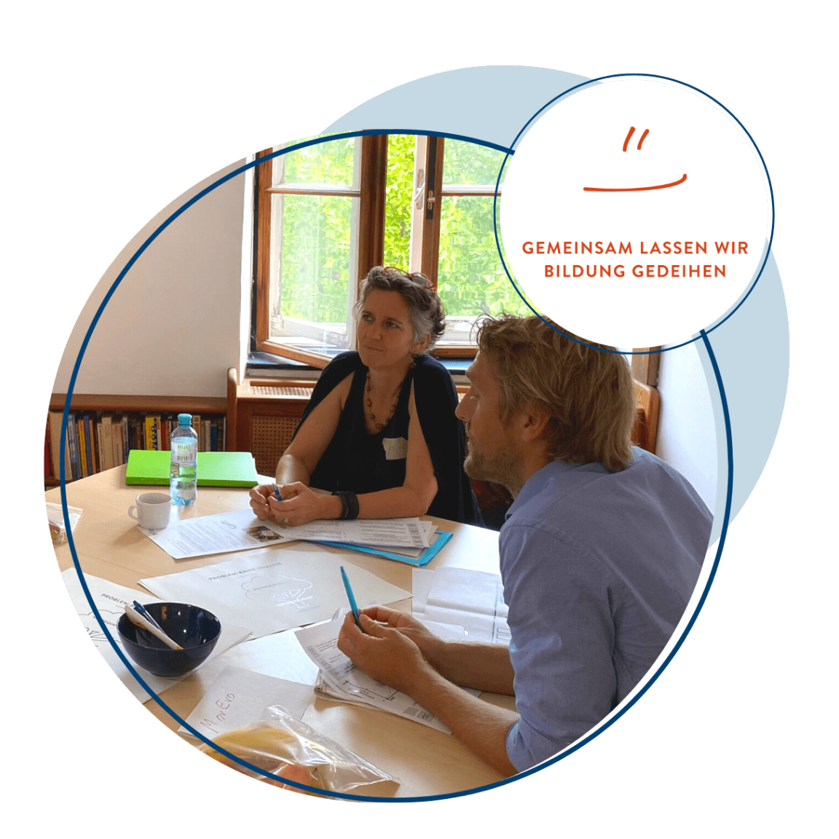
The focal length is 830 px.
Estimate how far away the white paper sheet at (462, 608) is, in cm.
138.7
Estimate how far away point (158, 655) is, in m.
1.14
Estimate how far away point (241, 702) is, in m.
1.09
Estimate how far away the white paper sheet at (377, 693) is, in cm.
113.1
